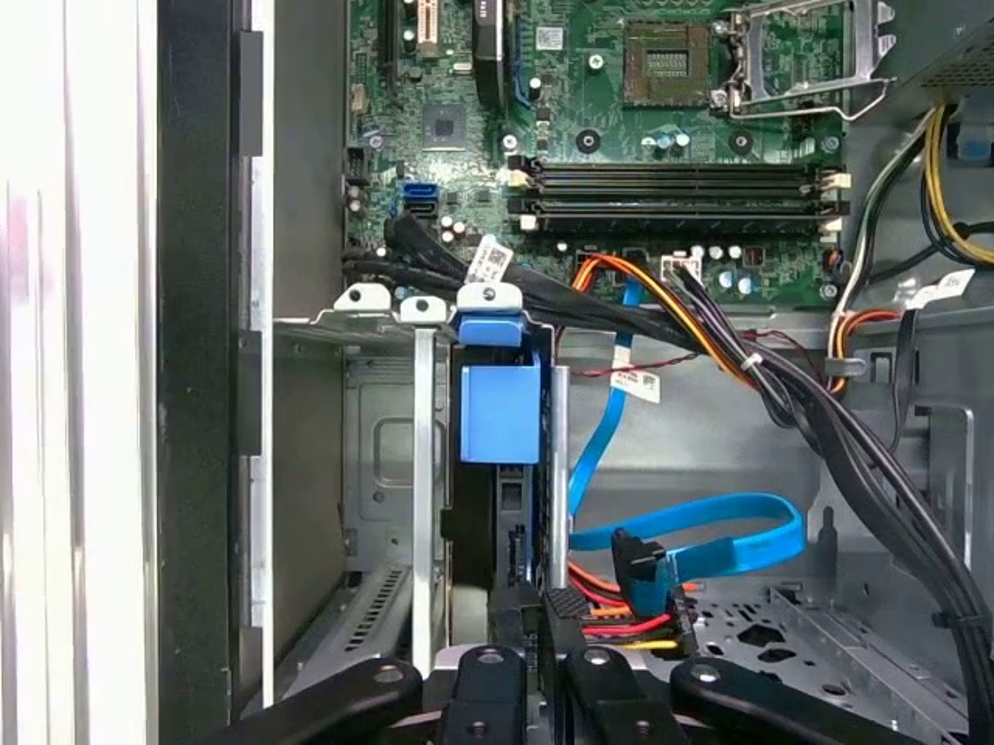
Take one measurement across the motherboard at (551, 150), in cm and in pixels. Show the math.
Actual size ≈ 24.2 cm
Endpoints: (348, 147), (842, 155)
Size in the image = sqrt((842 - 348)^2 + (155 - 147)^2) = 494 px
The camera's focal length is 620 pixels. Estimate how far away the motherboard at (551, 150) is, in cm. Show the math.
Depth = focal length * actual size / size in the image = 620 * 24.2 / 494 = 30.4 cm
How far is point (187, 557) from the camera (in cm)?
15.1
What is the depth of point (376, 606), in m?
0.26
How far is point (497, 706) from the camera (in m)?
0.09
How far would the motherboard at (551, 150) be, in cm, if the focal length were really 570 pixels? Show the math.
Depth = focal length * actual size / size in the image = 570 * 24.2 / 494 = 27.9 cm
